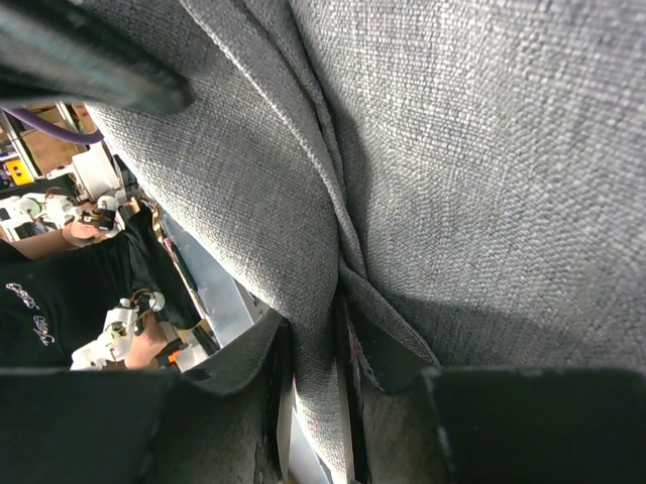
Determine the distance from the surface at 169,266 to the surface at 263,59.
0.990 m
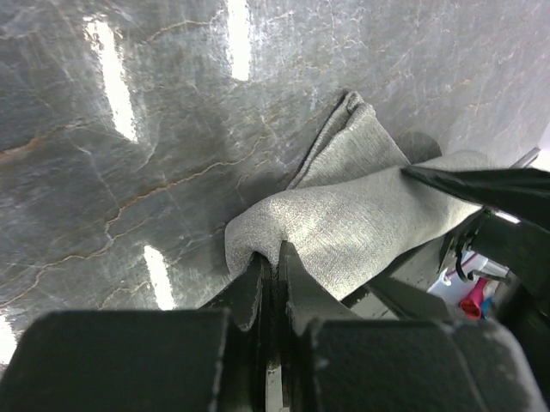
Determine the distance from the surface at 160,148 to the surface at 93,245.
0.040 m
